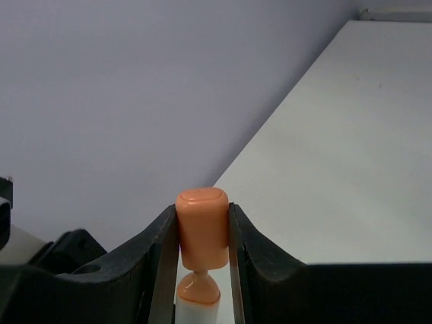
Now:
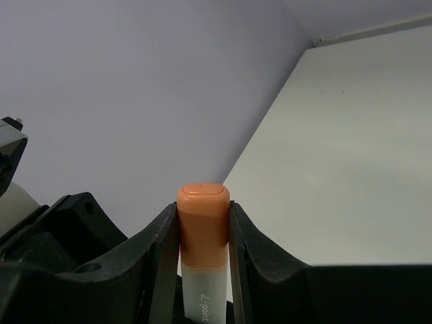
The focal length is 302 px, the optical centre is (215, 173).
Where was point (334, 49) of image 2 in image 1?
[380, 29]
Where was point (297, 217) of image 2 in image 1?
[305, 219]
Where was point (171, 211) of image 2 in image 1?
on the gripper
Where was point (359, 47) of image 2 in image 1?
[410, 35]
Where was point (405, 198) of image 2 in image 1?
[421, 231]
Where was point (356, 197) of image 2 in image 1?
[370, 215]
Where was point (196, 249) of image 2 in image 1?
moved
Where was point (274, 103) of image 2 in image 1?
[300, 80]
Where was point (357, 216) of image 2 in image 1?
[366, 235]
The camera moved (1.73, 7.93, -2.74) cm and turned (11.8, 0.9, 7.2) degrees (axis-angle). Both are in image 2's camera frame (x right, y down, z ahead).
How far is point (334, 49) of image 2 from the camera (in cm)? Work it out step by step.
Match in image 1: (380, 29)
Lens distortion: small
Corrected for the turn = (380, 29) rotated by (-11.8, -0.9, -7.2) degrees = (348, 83)
Parallax in y = 83 − 49 = 34 px
Pixels from centre = 83 − 173 = -90 px
Depth = (focal length × move down − pixels from centre × move ahead) / parallax = (302 × 7.93 − (-90) × (-2.74)) / 34 = (2394.86 − 246.6) / 34 = 2148.26 / 34 = 63.2 cm
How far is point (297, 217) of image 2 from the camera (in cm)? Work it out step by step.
Match in image 1: (305, 219)
Lens distortion: small
Corrected for the turn = (305, 219) rotated by (-11.8, -0.9, -7.2) degrees = (314, 273)
Parallax in y = 273 − 217 = 56 px
Pixels from centre = 273 − 173 = 100 px
Depth = (focal length × move down − pixels from centre × move ahead) / parallax = (302 × 7.93 − 100 × (-2.74)) / 56 = (2394.86 − (-274)) / 56 = 2668.86 / 56 = 47.7 cm
